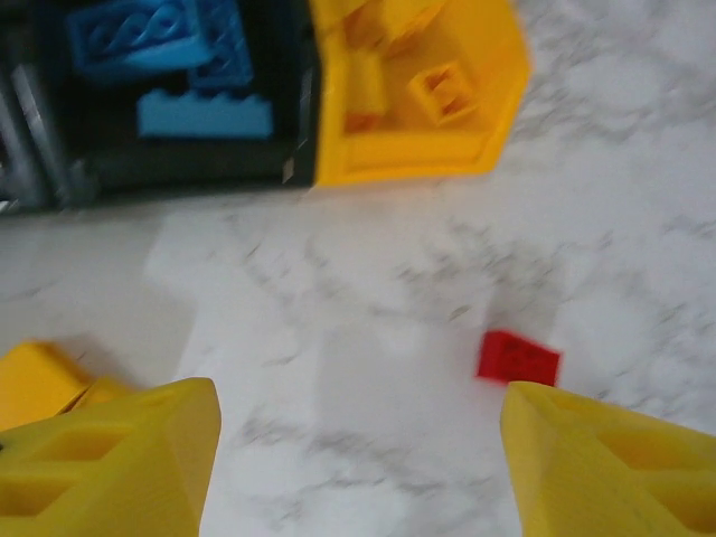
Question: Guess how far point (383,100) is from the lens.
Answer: ~0.256 m

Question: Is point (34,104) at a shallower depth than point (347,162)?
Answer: yes

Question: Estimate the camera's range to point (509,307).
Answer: ~0.302 m

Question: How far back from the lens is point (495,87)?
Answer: ~0.260 m

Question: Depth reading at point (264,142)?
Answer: ~0.219 m

